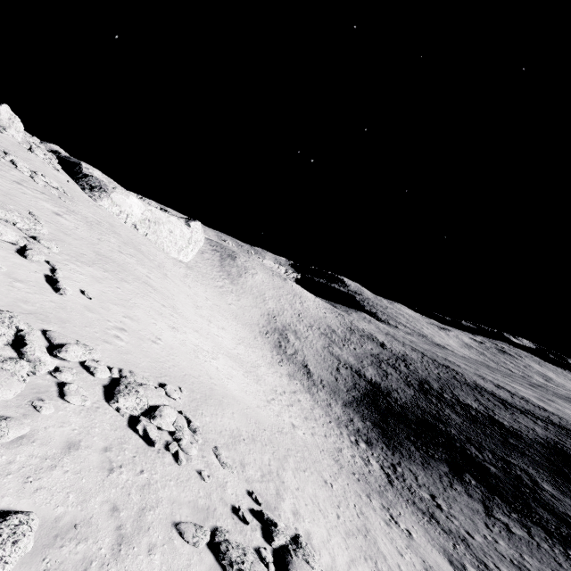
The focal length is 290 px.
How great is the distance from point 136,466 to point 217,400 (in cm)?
964

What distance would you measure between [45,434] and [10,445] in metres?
0.90

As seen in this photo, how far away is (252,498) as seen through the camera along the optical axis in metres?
11.5

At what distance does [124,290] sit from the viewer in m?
19.7

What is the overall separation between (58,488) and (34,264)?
38.2 feet

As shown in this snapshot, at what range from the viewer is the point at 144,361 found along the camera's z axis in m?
14.6

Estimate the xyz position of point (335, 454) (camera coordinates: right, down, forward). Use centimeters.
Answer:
(485, 1627, 2747)

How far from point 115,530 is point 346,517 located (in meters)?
14.6

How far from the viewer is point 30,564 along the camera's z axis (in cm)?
486

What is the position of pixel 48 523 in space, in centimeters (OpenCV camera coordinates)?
(-464, 466, 559)

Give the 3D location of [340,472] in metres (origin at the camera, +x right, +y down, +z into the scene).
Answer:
(4.60, 15.67, 23.94)

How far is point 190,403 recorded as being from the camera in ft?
48.8

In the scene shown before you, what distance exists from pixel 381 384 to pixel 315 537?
47827 mm

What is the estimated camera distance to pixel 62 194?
2792 cm

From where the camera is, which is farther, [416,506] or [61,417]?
[416,506]

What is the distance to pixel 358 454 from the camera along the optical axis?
30.9m

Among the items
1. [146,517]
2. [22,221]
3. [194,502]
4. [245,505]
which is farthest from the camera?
[22,221]

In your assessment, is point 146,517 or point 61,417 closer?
point 146,517

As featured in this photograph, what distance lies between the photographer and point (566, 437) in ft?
181

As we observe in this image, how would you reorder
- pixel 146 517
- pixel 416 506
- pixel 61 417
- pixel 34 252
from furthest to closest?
pixel 416 506
pixel 34 252
pixel 61 417
pixel 146 517

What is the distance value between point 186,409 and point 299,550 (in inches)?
290

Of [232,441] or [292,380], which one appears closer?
[232,441]

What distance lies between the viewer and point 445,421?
4803 cm
